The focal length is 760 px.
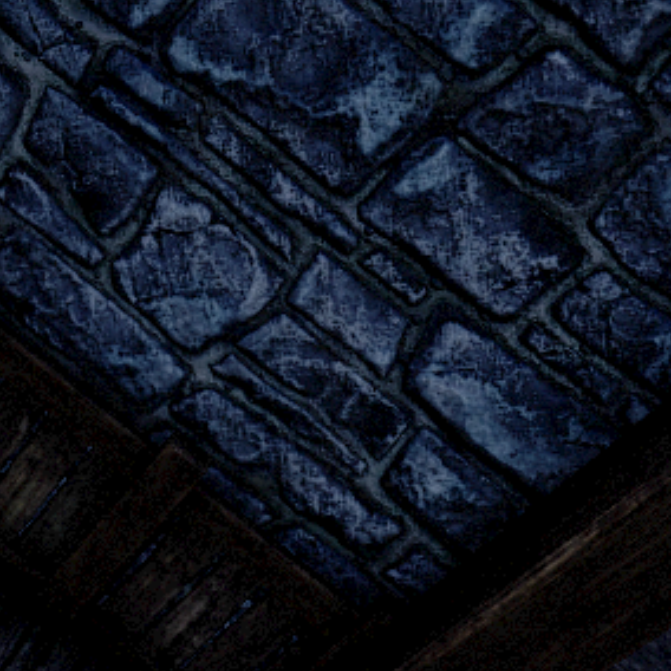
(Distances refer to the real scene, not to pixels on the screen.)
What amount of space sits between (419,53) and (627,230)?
0.76 metres

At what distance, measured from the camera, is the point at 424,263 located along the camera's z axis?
2.32 meters

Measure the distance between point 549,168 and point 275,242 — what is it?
82 cm

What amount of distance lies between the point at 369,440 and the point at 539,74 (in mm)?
1275

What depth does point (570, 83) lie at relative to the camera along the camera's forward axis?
2.04 m

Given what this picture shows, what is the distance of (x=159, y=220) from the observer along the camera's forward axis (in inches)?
93.6

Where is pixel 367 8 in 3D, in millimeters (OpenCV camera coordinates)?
(85, -911, 2005)

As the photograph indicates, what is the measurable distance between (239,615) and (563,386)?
1.53 m

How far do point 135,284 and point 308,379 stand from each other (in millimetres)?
657

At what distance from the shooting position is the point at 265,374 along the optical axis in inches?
101

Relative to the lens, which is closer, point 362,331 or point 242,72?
point 242,72

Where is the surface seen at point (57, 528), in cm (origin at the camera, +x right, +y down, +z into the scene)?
(-111, 74, 301)

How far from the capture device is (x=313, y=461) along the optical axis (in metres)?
2.70

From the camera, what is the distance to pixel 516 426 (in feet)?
8.28

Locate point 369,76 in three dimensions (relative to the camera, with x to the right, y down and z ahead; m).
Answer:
(0.09, -0.74, 2.09)

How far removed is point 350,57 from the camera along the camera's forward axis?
81.6 inches

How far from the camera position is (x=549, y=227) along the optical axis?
2.22 metres

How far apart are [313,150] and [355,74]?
0.84 feet

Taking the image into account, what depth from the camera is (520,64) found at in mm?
2029
